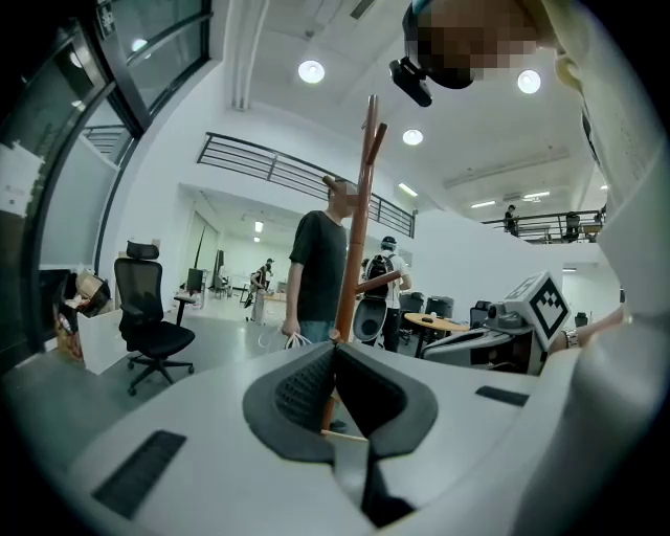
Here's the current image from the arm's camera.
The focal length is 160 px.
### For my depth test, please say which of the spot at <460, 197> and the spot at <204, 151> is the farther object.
The spot at <460, 197>.

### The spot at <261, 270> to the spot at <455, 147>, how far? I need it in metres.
~6.8 meters.

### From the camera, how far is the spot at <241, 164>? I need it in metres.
~2.8 meters.

